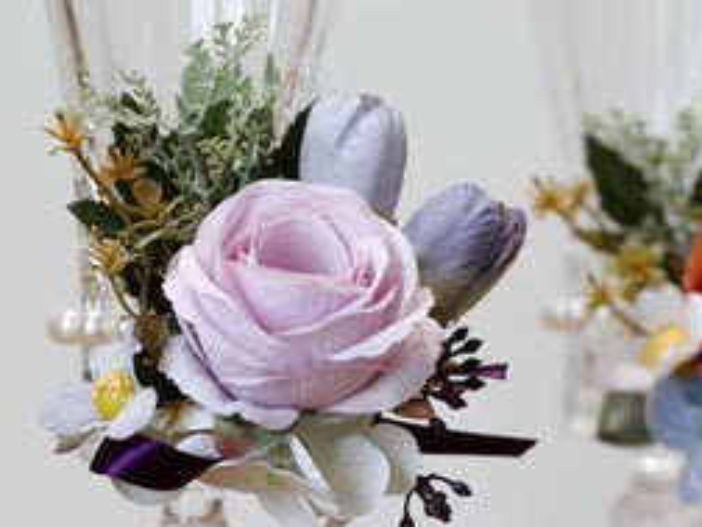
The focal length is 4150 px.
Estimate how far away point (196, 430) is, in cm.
89.3
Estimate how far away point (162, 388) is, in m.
0.91
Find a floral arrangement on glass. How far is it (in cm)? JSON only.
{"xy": [277, 296], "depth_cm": 88.1}
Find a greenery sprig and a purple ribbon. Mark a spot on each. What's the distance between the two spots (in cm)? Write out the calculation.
Greenery sprig: at (171, 157), depth ~ 92.7 cm
Purple ribbon: at (149, 464), depth ~ 89.7 cm
Gap in the image plane ~ 6.7 cm
Depth gap = 92.7 - 89.7 = 3.0 cm
Total distance = sqrt(gap in the image plane**2 + depth gap**2) = sqrt(6.7**2 + 3.0**2) = 7.3 cm
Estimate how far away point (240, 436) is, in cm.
89.2
